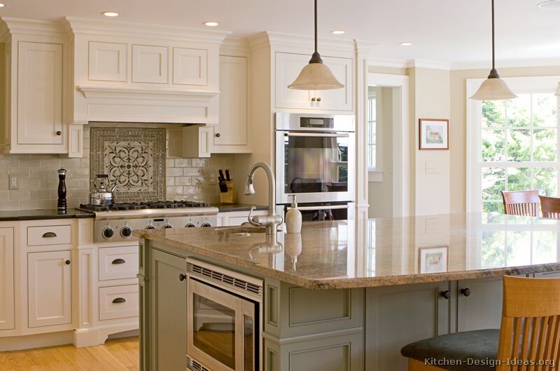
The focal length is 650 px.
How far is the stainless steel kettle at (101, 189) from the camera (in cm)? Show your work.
Opposite edges: (103, 173), (103, 205)
Physical span ~ 25.0 cm
Span in pixels = 205 - 173 = 32 px
Depth = focal length * physical span / span in pixels = 650 * 25.0 / 32 = 507.8 cm
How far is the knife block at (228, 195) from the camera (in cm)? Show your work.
Opposite edges: (227, 181), (227, 204)
Physical span ~ 20.2 cm
Span in pixels = 204 - 181 = 23 px
Depth = focal length * physical span / span in pixels = 650 * 20.2 / 23 = 570.9 cm
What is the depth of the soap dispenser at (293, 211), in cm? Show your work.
Opposite edges: (293, 194), (293, 233)
Physical span ~ 18.5 cm
Span in pixels = 233 - 194 = 39 px
Depth = focal length * physical span / span in pixels = 650 * 18.5 / 39 = 308.3 cm
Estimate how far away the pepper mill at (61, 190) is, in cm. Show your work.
Opposite edges: (62, 167), (62, 213)
Physical span ~ 34.2 cm
Span in pixels = 213 - 167 = 46 px
Depth = focal length * physical span / span in pixels = 650 * 34.2 / 46 = 483.3 cm
